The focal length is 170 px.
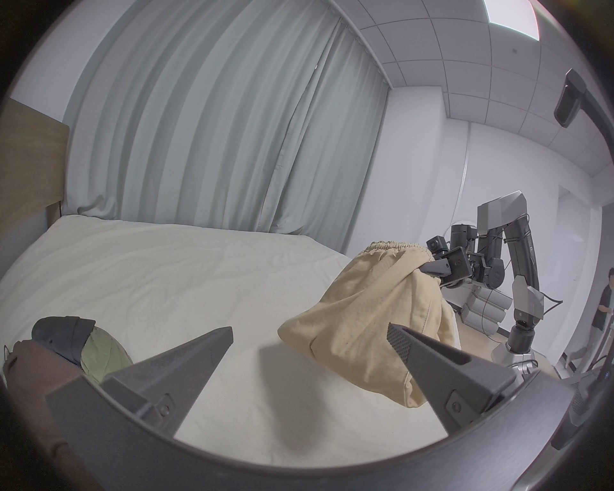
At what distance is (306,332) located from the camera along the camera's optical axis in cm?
23.9

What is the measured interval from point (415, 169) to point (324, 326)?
229.2cm

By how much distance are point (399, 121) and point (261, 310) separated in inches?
106.62

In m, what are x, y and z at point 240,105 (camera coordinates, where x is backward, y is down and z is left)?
(-0.852, -0.933, 0.440)

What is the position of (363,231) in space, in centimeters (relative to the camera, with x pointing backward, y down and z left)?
(-218.0, -19.2, -76.8)

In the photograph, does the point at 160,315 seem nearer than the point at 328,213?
Yes

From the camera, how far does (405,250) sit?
0.791 feet

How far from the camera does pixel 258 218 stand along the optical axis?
131.2cm

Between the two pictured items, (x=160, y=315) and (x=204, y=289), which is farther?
(x=204, y=289)

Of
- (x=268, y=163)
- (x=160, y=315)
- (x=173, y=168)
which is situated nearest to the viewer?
(x=160, y=315)

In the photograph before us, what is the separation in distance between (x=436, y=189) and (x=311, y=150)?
6.248ft

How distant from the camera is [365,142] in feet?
5.959

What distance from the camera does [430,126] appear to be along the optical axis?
1538 millimetres

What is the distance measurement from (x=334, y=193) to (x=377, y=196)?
0.662m

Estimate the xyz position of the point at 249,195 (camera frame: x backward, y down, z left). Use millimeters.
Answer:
(-1210, -391, 438)

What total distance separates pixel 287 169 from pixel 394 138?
5.466ft

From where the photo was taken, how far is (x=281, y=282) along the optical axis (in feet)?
2.072

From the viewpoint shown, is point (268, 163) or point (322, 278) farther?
point (268, 163)

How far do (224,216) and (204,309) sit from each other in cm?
90.1

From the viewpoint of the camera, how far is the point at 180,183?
0.833 meters

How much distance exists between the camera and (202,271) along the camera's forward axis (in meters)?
0.510

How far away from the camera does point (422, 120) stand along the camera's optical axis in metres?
1.585

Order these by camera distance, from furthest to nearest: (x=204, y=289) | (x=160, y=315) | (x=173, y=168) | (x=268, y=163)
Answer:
(x=268, y=163)
(x=173, y=168)
(x=204, y=289)
(x=160, y=315)
